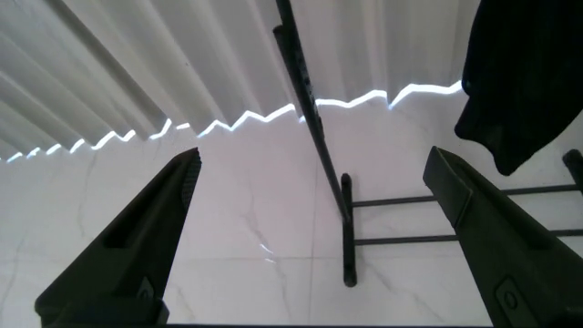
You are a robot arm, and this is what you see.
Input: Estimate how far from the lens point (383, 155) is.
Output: approximately 113.2cm
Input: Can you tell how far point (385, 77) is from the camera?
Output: approximately 117.5cm
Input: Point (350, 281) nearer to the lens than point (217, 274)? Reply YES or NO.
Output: YES
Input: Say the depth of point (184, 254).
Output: approximately 113.9cm
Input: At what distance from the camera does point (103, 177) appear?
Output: approximately 151.1cm
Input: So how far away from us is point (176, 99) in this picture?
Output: approximately 135.3cm
